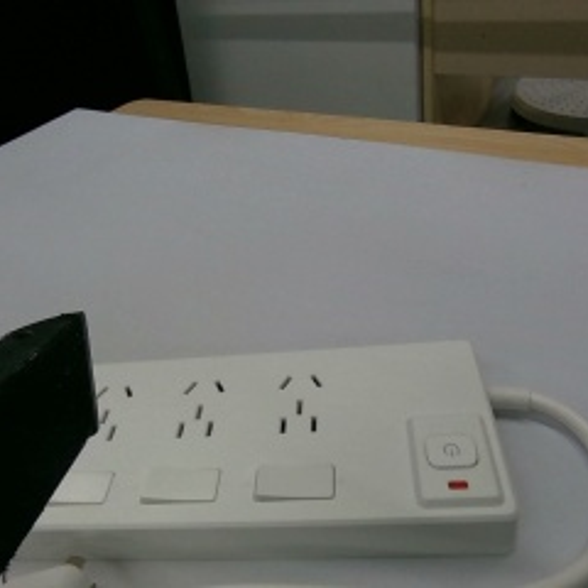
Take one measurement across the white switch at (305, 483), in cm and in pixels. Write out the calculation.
Physical size ≈ 2.9 cm
Opposite edges: (256, 483), (334, 483)
Apparent size = 334 − 256 = 78 px
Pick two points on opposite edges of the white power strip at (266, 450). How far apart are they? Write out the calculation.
Physical size ≈ 8.6 cm
Opposite edges: (265, 356), (268, 557)
Apparent size = √((268 − 265)² + (557 − 356)²) = 201 px
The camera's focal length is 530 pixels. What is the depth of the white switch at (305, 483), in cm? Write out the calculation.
Distance = focal length × physical size / apparent size = 530 × 2.9 / 78 = 19.7 cm
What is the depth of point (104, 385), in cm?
25.2
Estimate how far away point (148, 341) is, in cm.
31.0
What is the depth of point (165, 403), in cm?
23.8
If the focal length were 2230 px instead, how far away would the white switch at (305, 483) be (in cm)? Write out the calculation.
Distance = focal length × physical size / apparent size = 2230 × 2.9 / 78 = 82.9 cm
